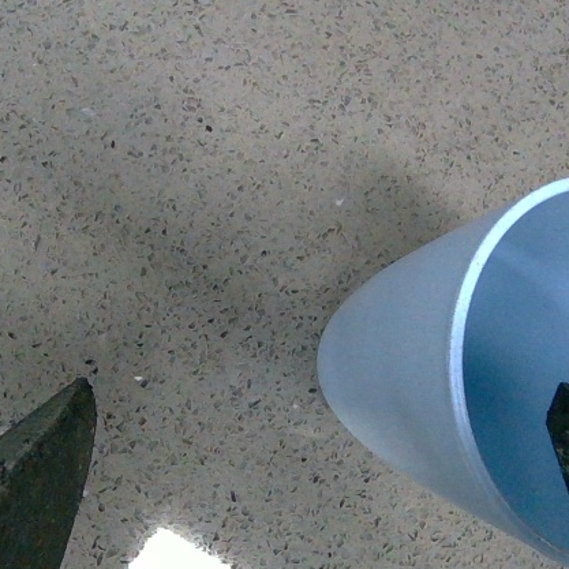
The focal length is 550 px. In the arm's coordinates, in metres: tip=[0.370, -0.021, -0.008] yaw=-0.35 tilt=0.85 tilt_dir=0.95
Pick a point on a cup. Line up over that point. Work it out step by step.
Cup: pixel (405, 363)
Going straight down, the gripper lands at: (211, 436)
Error right in the image ≈ 0.021 m
Error up in the image ≈ 0.012 m
Image right, in the arm's axes = (cos(yaw), sin(yaw)) = (cos(-0.35), sin(-0.35)) = (0.939, -0.343)
Image up, in the arm's axes = (-sin(yaw), cos(yaw)) = (0.343, 0.939)
Move = error right × image right + error up × image up = 0.021 × (0.939, -0.343) + 0.012 × (0.343, 0.939) = (0.024, 0.004) m
Goal = tip + move = (0.370, -0.021) + (0.024, 0.004) = (0.394, -0.017) m
Length of the move = √(0.024² + 0.004²) = 0.024 m
Already lined up (within 0.02 m)? 0.024 ≥ 0.02, so no
